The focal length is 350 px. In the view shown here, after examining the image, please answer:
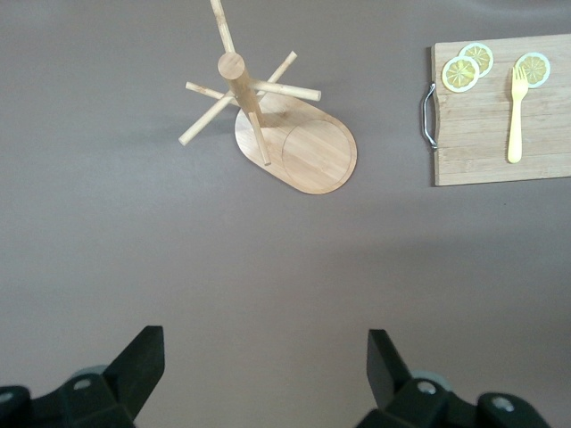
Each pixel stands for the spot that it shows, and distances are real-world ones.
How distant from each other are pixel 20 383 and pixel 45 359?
66 millimetres

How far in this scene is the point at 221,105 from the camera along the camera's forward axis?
36.5cm

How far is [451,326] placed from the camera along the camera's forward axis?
0.640 meters

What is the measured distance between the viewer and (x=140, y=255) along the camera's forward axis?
24.36 inches

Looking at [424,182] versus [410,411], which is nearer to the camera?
[410,411]

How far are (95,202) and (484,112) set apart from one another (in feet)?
2.278

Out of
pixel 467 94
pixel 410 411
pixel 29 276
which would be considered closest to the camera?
pixel 410 411

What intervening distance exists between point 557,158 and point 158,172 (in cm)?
69.6

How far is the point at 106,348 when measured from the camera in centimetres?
63.5

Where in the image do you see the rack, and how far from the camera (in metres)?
(294, 144), 0.593 metres

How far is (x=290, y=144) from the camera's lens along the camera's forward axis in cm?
59.3

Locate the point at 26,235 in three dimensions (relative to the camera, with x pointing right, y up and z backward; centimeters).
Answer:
(-46.7, -3.2, -61.1)

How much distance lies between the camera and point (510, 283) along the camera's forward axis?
63.4cm

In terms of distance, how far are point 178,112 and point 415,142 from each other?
0.415m

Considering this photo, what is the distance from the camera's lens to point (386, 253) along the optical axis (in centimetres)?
62.5

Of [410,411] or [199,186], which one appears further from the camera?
[199,186]

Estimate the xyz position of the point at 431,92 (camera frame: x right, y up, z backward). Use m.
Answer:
(0.245, 0.215, -0.589)

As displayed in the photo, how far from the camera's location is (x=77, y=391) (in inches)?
3.98
